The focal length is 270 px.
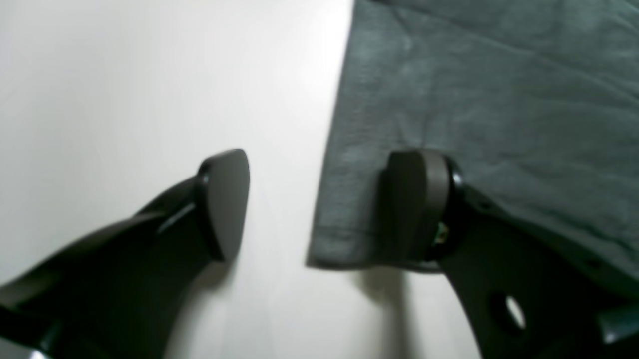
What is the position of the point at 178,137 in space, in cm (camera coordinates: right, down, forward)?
(-6.5, -2.0, 12.0)

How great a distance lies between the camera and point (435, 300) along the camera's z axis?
123 mm

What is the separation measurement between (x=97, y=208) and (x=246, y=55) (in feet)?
0.31

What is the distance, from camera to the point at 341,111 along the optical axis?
123 mm

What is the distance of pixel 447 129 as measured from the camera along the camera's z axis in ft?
0.44

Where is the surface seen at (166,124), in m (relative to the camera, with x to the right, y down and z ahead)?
(-0.070, -0.026, 0.120)

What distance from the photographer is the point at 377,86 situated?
0.13 meters

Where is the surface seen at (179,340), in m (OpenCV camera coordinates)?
(-0.064, 0.070, 0.119)

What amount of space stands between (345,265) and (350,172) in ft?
0.14

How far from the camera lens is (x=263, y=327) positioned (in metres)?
0.12

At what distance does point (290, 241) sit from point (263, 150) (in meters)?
0.04

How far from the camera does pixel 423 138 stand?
13.1cm

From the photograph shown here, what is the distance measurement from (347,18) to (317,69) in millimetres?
28

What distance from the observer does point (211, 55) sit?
0.12m

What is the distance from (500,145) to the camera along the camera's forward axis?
13.1 centimetres

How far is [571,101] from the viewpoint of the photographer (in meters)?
0.14

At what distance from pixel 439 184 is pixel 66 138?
0.15 metres

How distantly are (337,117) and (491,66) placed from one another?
88 mm
